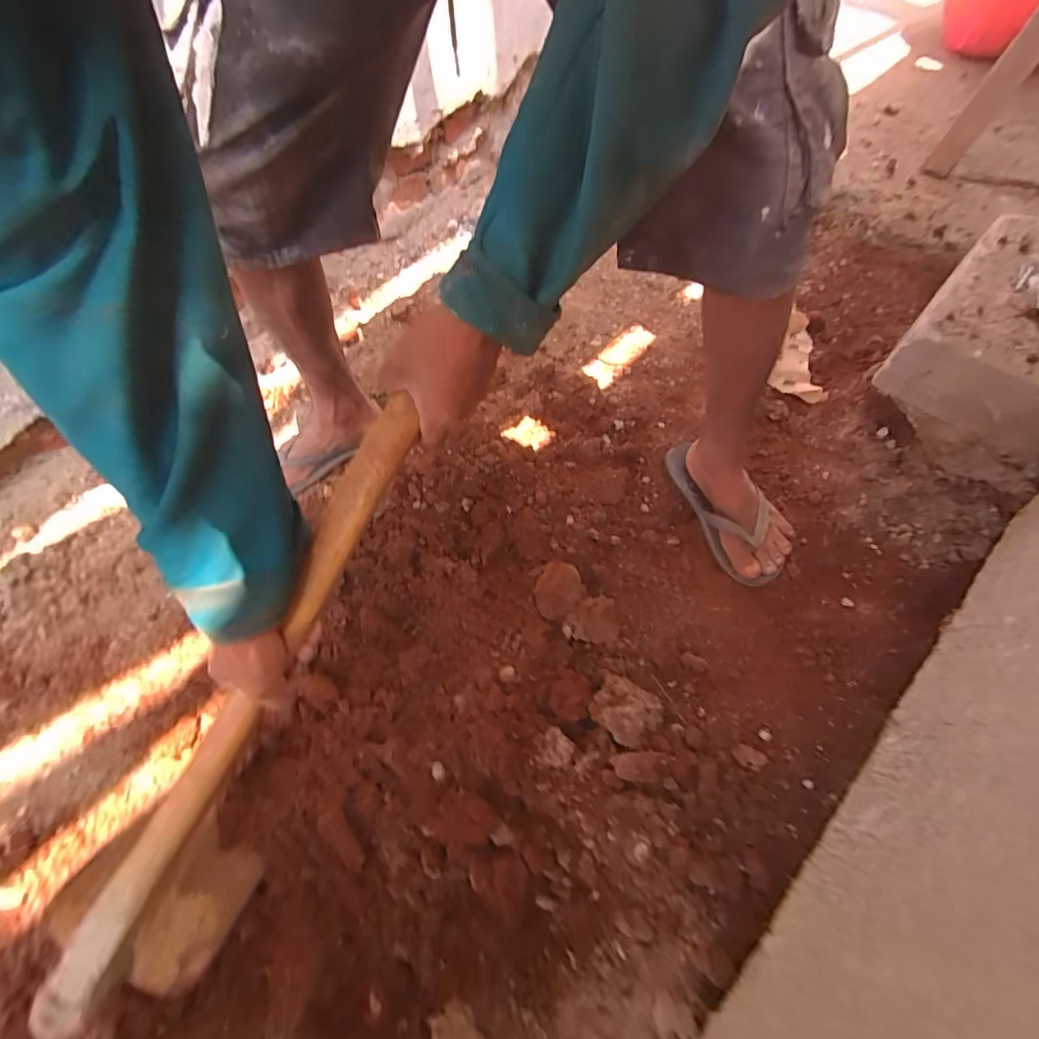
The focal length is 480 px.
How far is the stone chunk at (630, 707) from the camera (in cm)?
57.5
